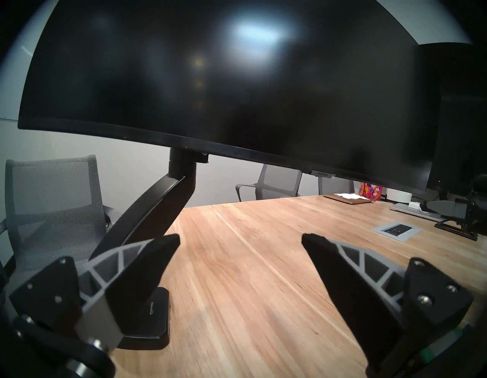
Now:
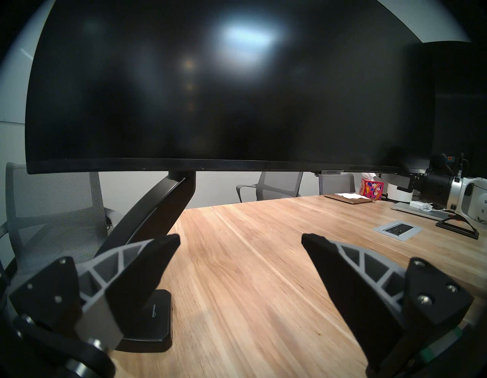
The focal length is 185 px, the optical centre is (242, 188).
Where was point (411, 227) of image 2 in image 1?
[410, 228]
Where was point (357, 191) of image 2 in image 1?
[356, 192]
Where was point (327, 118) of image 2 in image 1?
[326, 117]
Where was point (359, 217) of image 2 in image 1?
[358, 217]
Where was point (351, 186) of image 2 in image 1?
[351, 186]
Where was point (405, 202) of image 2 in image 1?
[404, 202]
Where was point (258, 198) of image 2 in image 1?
[257, 197]
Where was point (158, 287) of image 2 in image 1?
[157, 286]
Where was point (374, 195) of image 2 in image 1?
[373, 195]
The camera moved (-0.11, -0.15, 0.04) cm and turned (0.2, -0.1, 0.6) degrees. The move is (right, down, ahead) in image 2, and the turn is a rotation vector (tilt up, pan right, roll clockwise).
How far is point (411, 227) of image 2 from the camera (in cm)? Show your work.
Same point in image 1: (410, 228)
Lens distortion: too large to triangulate
Depth ≈ 63.9 cm
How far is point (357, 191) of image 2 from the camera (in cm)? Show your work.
Same point in image 1: (356, 192)
Lens distortion: too large to triangulate
Depth ≈ 164.4 cm
